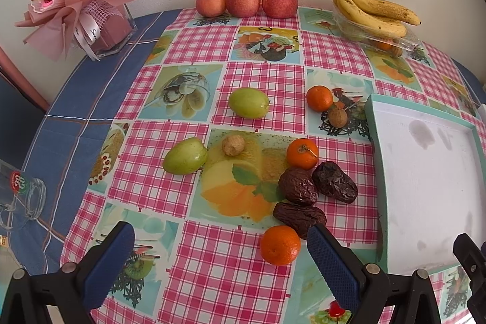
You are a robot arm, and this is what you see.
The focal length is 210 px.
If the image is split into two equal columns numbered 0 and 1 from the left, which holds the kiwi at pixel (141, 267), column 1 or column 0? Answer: column 0
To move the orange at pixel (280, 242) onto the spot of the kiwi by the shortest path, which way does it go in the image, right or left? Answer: left
